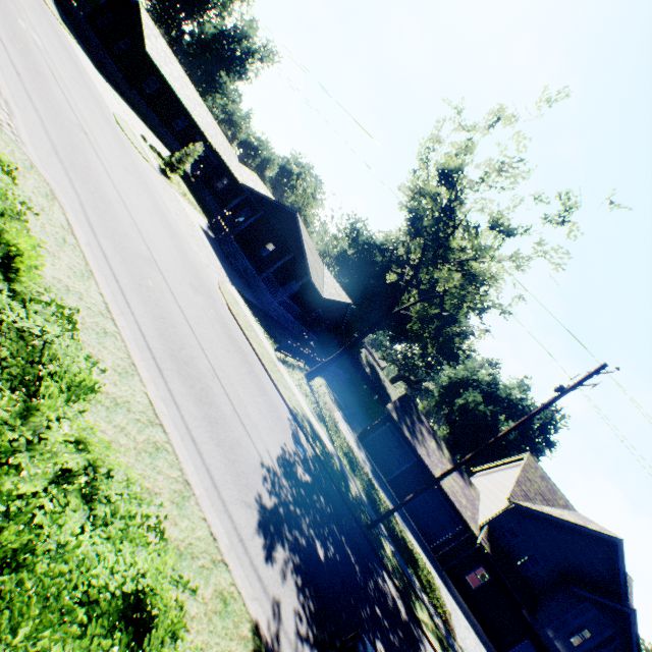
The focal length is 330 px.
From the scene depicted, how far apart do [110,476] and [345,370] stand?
1837 inches

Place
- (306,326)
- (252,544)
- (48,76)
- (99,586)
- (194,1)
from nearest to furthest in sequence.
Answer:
1. (99,586)
2. (252,544)
3. (48,76)
4. (306,326)
5. (194,1)

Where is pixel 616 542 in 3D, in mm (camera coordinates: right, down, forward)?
(19614, 14599, 21984)

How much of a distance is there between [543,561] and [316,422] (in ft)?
65.9

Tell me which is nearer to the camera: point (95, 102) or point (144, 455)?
point (144, 455)

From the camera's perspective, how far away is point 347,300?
3456 cm

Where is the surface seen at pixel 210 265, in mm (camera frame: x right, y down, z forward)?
(-6761, -3544, 19062)

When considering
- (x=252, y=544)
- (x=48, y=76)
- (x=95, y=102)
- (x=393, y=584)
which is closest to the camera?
(x=252, y=544)

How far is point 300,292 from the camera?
31.0 metres

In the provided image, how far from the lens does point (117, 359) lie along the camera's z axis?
6496 mm

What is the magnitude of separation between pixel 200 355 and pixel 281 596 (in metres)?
6.60

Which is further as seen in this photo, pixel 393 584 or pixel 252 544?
pixel 393 584

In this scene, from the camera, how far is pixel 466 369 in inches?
2534

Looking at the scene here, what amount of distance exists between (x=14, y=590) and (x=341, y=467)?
51.8 ft

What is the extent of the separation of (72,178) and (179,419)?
8546mm

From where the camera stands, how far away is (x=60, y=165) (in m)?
9.92

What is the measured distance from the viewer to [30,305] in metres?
3.26

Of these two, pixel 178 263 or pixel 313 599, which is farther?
pixel 178 263

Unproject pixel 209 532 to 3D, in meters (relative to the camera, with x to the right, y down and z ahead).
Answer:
(-2.06, 3.64, 5.75)

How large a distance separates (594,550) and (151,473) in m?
30.3

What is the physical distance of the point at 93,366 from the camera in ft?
10.8

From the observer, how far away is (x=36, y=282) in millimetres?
3646

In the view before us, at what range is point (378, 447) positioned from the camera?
26625 millimetres
